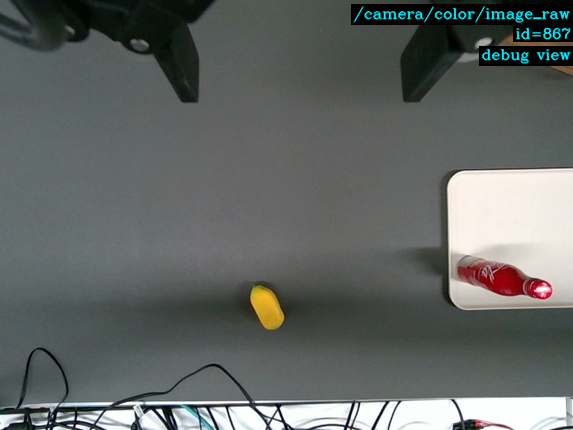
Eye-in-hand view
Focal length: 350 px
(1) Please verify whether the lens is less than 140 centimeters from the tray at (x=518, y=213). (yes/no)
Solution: Yes.
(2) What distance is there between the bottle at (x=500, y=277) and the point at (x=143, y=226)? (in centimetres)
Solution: 63.1 centimeters.
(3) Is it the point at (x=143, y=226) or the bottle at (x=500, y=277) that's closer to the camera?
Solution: The bottle at (x=500, y=277).
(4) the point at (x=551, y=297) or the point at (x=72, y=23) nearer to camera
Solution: The point at (x=72, y=23).
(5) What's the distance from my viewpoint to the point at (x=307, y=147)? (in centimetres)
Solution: 66.2 centimeters.
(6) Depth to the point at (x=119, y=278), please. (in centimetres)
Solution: 66.5 centimeters.
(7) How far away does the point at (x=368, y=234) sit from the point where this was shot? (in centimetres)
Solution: 66.3 centimeters.
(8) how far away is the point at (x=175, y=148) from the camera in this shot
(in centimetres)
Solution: 66.3 centimeters.
